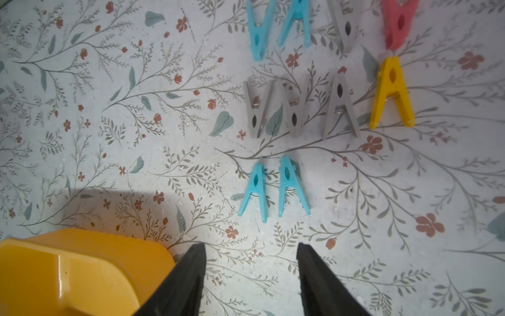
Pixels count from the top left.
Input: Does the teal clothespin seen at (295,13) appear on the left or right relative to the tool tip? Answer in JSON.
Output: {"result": "right"}
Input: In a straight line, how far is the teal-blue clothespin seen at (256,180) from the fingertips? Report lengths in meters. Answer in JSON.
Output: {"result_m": 0.092}
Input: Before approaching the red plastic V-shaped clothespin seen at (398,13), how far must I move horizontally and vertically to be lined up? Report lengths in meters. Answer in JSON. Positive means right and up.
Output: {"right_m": 0.119, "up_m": 0.119}
